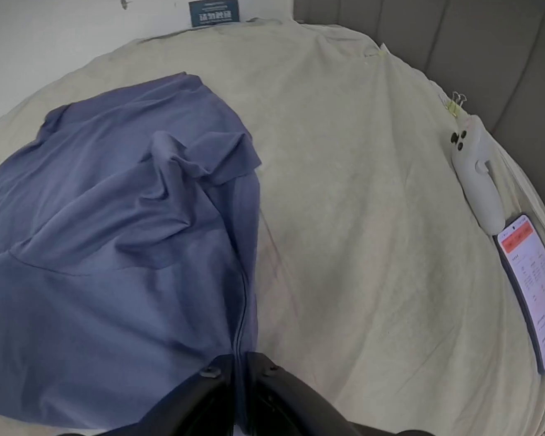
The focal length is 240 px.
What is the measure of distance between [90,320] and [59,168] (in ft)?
0.571

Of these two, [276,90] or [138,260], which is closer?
[138,260]

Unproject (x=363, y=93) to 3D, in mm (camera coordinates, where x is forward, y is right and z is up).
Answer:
(263, 116, 159)

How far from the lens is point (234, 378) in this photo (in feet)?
0.267

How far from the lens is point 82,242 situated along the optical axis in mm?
127

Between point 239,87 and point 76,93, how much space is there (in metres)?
0.364

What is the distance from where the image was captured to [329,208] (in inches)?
6.59

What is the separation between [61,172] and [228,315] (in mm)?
222

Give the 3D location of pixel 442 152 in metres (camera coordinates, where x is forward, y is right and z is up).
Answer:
(0.224, 0.195, 0.081)

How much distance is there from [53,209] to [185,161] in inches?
5.58

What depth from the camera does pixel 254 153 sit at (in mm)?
157

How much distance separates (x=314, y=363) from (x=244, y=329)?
44mm

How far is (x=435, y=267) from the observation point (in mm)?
147

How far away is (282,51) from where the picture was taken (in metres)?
0.345

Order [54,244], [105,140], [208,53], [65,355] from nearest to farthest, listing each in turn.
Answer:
[65,355], [54,244], [105,140], [208,53]

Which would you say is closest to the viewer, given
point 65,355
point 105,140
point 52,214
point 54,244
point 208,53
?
point 65,355

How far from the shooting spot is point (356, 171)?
0.187 meters

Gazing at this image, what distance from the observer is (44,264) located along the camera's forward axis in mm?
117

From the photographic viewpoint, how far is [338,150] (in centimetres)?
20.0

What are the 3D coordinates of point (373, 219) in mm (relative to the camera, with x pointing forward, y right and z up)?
(164, 74, 1)

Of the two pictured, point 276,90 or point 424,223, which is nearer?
point 424,223

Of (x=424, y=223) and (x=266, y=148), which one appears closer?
(x=424, y=223)

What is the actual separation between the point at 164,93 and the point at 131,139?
8.1cm
